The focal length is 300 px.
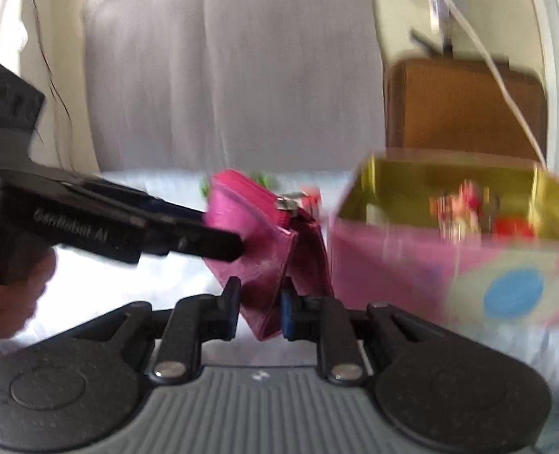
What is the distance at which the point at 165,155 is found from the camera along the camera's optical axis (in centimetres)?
66.6

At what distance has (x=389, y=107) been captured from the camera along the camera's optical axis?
1.590 ft

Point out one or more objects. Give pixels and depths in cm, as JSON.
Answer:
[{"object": "box", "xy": [458, 260], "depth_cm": 15.5}]

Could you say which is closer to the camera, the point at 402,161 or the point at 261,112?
the point at 402,161

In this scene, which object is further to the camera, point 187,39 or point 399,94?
point 187,39

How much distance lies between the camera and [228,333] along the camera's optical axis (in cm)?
9.0

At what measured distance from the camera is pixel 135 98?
2.053 ft

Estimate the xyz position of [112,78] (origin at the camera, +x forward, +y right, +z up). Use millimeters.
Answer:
(616, -426, 383)

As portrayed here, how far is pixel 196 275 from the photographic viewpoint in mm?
265

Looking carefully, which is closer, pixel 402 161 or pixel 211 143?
pixel 402 161

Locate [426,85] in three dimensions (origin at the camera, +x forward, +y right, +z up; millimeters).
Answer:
(440, 264, 244)

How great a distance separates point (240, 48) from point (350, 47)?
217 millimetres

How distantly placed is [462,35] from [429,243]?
19.88 inches

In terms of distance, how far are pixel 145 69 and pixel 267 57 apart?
308 mm

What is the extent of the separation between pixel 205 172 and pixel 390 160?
0.409 m

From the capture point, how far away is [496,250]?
14.3cm

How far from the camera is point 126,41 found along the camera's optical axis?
0.567 metres

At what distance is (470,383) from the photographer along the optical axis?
4.8cm
